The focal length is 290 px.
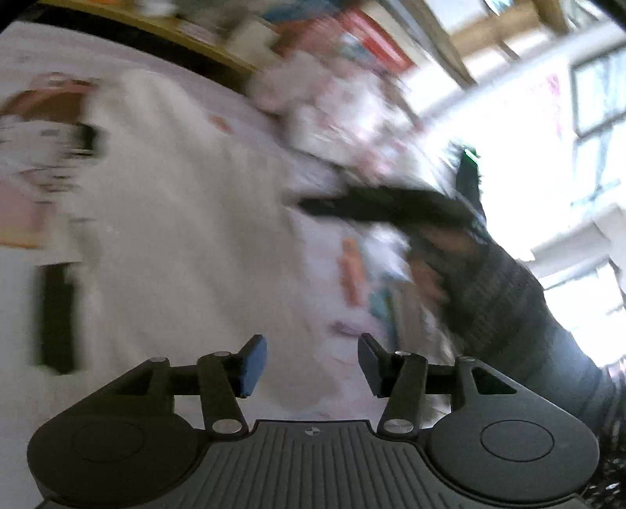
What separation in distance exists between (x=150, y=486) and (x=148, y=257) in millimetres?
208

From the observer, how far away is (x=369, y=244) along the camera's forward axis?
0.497m

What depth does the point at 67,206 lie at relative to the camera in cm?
16.5

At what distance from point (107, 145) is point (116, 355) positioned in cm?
19.2

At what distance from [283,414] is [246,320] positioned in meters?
0.094

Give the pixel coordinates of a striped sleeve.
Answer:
(520,313)

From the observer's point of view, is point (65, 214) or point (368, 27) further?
point (368, 27)

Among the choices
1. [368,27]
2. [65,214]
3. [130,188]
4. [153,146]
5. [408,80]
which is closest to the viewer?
[65,214]

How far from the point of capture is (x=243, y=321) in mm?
254

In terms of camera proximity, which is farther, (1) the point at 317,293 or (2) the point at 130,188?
(1) the point at 317,293

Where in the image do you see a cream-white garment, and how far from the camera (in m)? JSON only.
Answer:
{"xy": [188, 219], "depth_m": 0.253}

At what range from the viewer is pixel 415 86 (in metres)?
0.534

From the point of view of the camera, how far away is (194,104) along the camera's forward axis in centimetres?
31.6

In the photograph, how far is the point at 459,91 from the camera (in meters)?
0.475

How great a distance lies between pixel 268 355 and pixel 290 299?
0.240ft

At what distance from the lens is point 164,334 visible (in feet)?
0.639

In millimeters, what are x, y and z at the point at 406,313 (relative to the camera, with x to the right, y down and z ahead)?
(147, 71, 445)

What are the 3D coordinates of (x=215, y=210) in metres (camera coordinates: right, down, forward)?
(-0.101, -0.060, 0.286)

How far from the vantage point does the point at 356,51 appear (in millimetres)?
443
